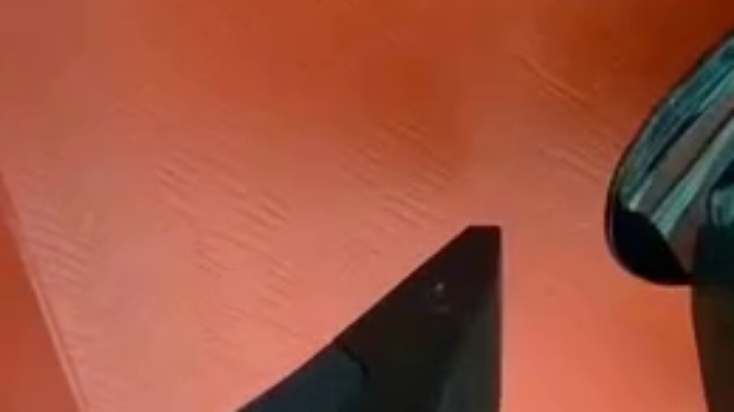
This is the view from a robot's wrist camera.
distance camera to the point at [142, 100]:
11.1 centimetres
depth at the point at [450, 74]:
11.3 centimetres
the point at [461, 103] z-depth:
11.5 centimetres
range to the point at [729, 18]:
11.3 centimetres
